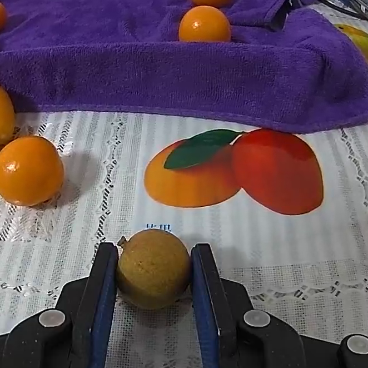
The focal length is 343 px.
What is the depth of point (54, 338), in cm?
7.0
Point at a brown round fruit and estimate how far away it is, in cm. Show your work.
Location: (154, 269)
Edges: (117, 269), (190, 269)
Span in pixels = 190 − 117 = 73 px
Actual span ≈ 2.3 cm
Depth = focal length × actual span ÷ span in pixels = 343 × 2.3 ÷ 73 = 10.8 cm
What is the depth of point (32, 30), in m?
0.266
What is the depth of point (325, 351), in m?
0.067
